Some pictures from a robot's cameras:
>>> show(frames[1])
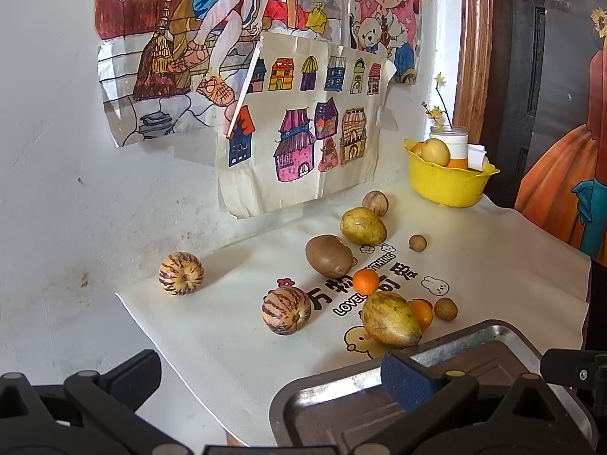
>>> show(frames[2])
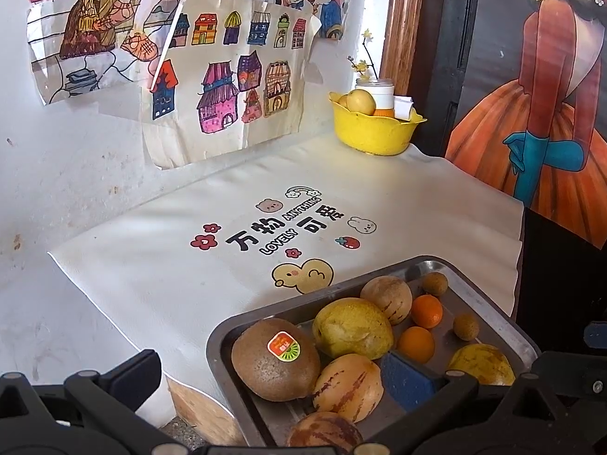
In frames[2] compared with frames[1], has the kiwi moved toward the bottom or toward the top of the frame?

toward the bottom

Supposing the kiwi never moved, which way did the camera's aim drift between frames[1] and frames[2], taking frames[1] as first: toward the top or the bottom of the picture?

the top

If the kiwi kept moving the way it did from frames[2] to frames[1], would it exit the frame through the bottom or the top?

the top

